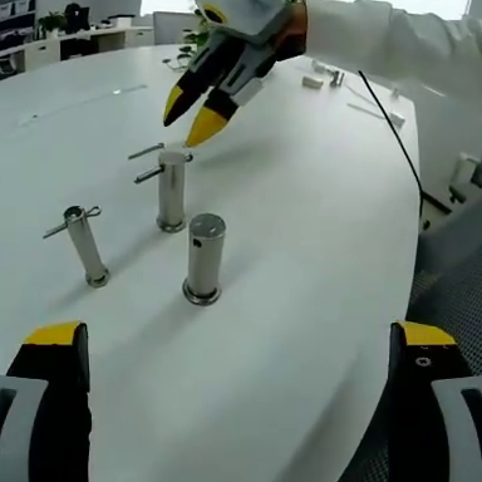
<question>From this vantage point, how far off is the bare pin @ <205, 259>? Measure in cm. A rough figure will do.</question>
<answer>Roughly 15 centimeters from the viewpoint.</answer>
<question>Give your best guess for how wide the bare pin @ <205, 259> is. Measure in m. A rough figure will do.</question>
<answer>About 0.02 meters across.</answer>
